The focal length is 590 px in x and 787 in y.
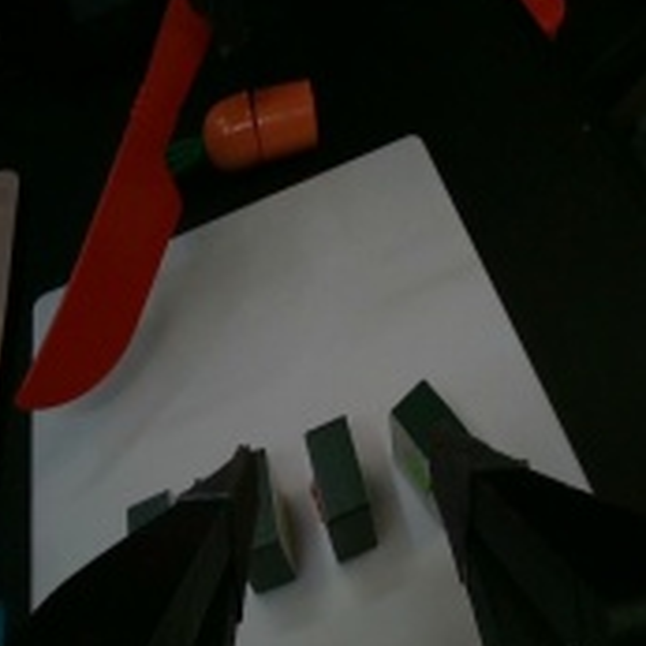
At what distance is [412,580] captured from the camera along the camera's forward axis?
26.5 cm

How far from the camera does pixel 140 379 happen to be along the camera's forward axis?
346mm

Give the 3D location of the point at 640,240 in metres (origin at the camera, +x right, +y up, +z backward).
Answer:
(0.183, 0.035, -0.334)

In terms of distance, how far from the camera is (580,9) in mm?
678

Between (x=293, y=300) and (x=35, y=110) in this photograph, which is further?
(x=35, y=110)

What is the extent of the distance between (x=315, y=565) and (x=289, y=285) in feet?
0.443

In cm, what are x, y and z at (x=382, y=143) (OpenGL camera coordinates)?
(4.1, 9.2, -40.6)

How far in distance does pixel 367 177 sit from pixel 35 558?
0.853 ft

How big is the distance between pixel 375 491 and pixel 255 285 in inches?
5.07

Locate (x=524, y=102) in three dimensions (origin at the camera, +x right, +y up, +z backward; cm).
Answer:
(13.7, 11.2, -40.2)

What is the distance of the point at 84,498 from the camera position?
1.031 feet

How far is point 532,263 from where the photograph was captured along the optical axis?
33.9 centimetres

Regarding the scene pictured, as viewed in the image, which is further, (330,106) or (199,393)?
(330,106)

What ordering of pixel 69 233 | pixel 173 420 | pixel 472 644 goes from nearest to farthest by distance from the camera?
pixel 472 644, pixel 173 420, pixel 69 233

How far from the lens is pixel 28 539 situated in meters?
0.309

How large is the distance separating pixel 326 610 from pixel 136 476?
121 millimetres

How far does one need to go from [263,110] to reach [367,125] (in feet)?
0.244

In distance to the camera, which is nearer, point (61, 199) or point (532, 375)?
point (532, 375)

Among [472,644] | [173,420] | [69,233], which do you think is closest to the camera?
[472,644]

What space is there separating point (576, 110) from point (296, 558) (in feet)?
0.940

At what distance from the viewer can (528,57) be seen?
0.423 meters

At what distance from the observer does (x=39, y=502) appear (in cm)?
31.8

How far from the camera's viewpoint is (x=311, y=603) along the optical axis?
0.268 meters
